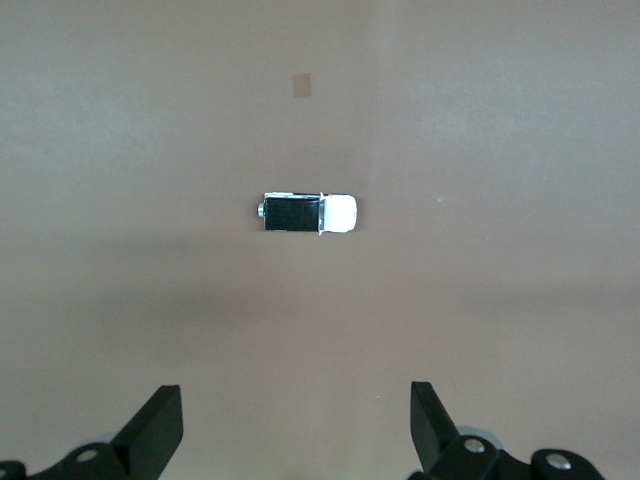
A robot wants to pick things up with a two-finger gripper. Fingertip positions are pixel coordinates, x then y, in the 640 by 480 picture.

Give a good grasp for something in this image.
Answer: [[309, 235], [311, 186]]

